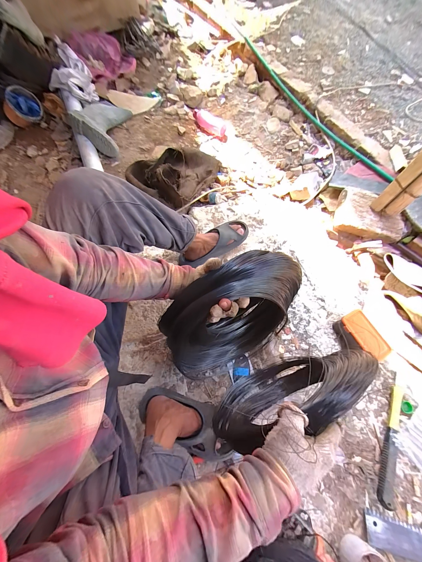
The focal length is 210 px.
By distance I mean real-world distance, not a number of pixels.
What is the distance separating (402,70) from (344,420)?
5.765ft

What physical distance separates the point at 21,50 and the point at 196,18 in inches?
35.34

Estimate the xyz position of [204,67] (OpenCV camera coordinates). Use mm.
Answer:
(-36, -1266, 1221)

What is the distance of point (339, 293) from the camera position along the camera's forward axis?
69.6cm

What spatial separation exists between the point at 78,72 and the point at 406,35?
187.3cm

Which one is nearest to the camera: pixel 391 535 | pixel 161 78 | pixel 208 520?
pixel 208 520

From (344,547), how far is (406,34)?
2336mm

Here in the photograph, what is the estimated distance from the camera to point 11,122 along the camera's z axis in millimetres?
1076

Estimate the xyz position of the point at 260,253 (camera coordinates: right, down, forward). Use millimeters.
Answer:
(100, -55, 415)

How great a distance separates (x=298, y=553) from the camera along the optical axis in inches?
15.83

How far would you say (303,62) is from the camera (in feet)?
3.78

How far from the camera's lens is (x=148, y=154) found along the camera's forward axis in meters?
1.11

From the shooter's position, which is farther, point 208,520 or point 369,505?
point 369,505

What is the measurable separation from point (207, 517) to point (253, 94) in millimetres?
1695

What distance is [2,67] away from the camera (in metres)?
0.94

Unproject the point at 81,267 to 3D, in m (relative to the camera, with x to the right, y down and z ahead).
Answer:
(-0.198, -0.021, 0.315)

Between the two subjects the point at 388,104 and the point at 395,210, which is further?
the point at 388,104

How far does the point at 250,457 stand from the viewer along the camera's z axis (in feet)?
0.91

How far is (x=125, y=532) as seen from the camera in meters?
0.22

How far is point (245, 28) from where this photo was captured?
1221 mm

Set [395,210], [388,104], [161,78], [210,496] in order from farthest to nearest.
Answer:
[161,78] → [388,104] → [395,210] → [210,496]

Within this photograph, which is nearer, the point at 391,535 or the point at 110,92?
the point at 391,535

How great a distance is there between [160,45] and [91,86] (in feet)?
1.52
